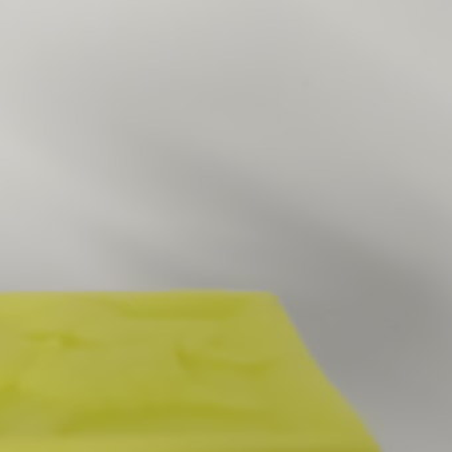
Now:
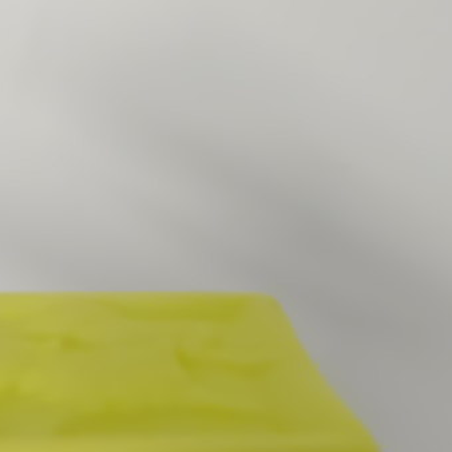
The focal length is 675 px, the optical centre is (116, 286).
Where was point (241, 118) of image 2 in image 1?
[313, 138]
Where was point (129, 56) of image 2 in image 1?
[132, 39]
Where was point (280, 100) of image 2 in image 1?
[377, 109]
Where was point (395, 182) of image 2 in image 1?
out of view
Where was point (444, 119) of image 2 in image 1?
out of view
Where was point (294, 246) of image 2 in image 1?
[392, 336]
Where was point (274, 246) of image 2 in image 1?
[361, 336]
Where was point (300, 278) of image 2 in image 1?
[399, 384]
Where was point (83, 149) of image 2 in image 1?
[60, 187]
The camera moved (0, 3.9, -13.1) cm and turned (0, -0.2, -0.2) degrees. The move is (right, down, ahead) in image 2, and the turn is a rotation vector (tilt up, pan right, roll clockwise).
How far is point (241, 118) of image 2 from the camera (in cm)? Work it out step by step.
Same point in image 1: (313, 138)
Lens distortion: small
Without the rotation = (313, 138) rotated by (0, 0.2, 0.2) degrees = (316, 139)
Disparity in x = 316 - 241 = 75 px
Pixels from centre = 316 - 116 = 200 px
Depth = (focal length * move right - pixels from centre * move ahead) / disparity = (675 * 0 - 200 * (-13.1)) / 75 = (0 - (-2620)) / 75 = 2620 / 75 = 34.9 cm
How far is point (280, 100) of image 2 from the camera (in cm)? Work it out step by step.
Same point in image 1: (377, 109)
Lens distortion: small
Without the rotation = (377, 109) rotated by (0, 0.2, 0.2) degrees = (380, 110)
Disparity in x = 380 - 280 = 100 px
Pixels from centre = 380 - 116 = 264 px
Depth = (focal length * move right - pixels from centre * move ahead) / disparity = (675 * 0 - 264 * (-13.1)) / 100 = (0 - (-3458.4)) / 100 = 3458.4 / 100 = 34.6 cm
